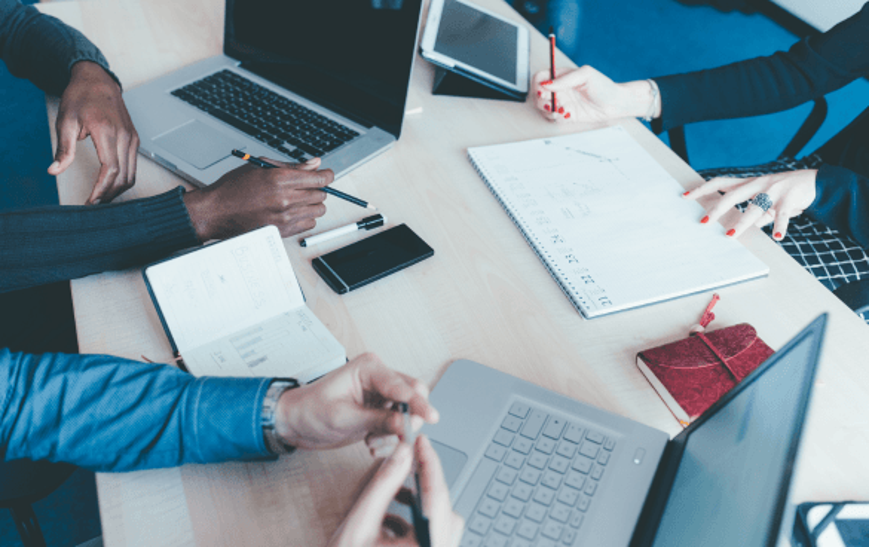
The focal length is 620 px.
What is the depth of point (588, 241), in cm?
72.2
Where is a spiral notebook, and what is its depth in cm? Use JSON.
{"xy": [611, 222], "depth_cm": 74.6}
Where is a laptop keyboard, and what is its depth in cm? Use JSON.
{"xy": [266, 115], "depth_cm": 86.3}
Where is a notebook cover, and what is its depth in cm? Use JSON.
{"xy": [703, 367], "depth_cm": 59.7}
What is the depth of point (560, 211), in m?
0.758
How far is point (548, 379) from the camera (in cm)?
60.9
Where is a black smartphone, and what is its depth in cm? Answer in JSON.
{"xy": [372, 259], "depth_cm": 69.8}
